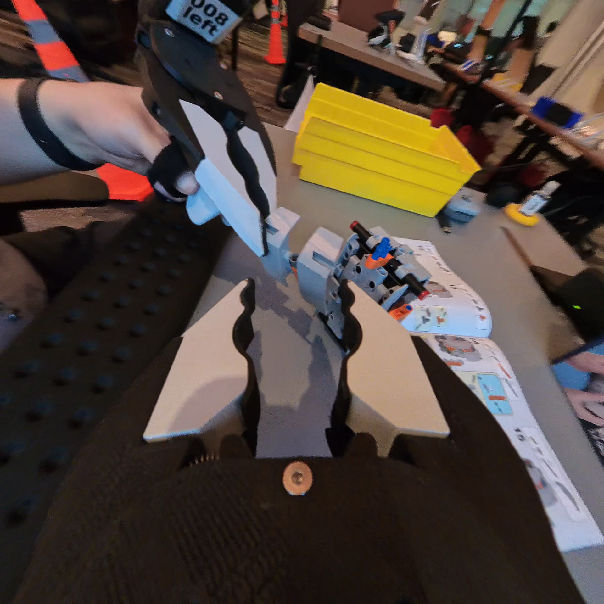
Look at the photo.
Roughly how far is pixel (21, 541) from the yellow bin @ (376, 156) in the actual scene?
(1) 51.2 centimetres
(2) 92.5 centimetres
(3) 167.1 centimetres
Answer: 1
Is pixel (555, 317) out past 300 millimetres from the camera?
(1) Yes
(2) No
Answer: 1
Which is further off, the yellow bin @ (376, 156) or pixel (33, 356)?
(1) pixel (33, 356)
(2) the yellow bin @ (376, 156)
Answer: 2
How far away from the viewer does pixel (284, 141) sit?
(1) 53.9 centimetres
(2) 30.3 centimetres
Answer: 1
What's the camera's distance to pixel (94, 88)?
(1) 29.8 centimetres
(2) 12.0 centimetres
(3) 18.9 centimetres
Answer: 3
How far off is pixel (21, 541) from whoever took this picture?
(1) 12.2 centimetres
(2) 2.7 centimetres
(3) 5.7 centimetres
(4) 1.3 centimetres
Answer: 1
